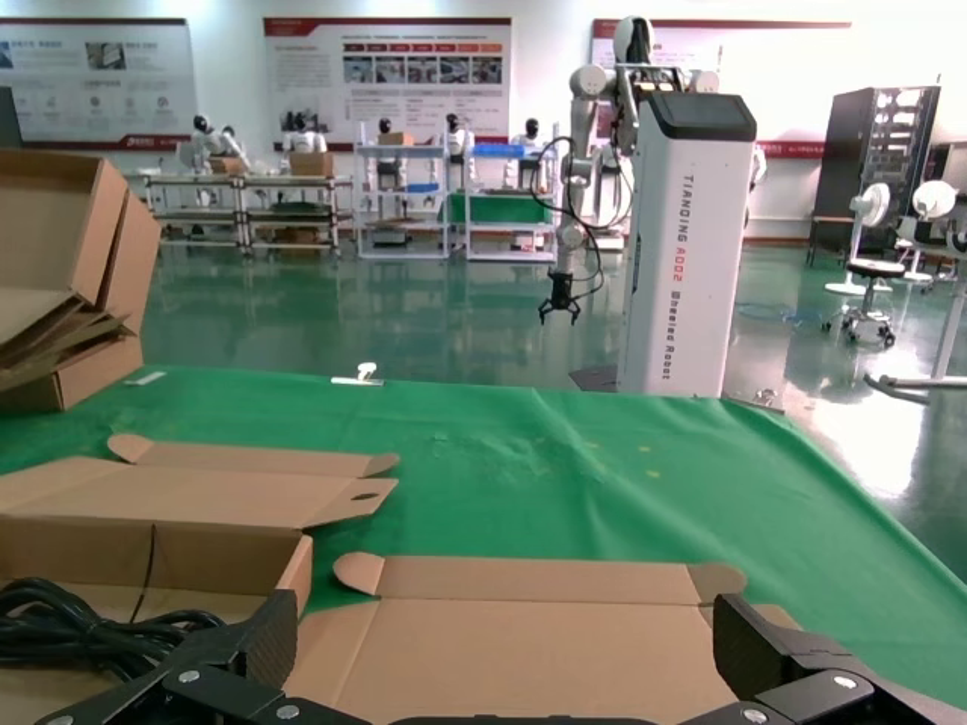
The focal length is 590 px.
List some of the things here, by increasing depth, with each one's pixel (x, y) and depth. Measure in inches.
black cable bundle: [43, 623]; 14.3 in
brown cardboard box: [444, 636]; 15.4 in
brown cardboard box: [224, 524]; 16.7 in
open cardboard box: [79, 249]; 27.0 in
brown cardboard box: [56, 384]; 28.1 in
brown cardboard box: [59, 213]; 29.2 in
brown cardboard box: [123, 293]; 30.8 in
white robot cabinet: [691, 150]; 58.7 in
black server rack: [874, 135]; 184.1 in
wall poster board: [789, 74]; 209.0 in
green storage bin: [494, 209]; 211.8 in
brown cardboard box: [301, 163]; 213.3 in
brown cardboard box: [219, 165]; 221.1 in
wall poster board: [77, 83]; 221.7 in
wall poster board: [340, 74]; 223.6 in
white metal shelf: [381, 231]; 232.1 in

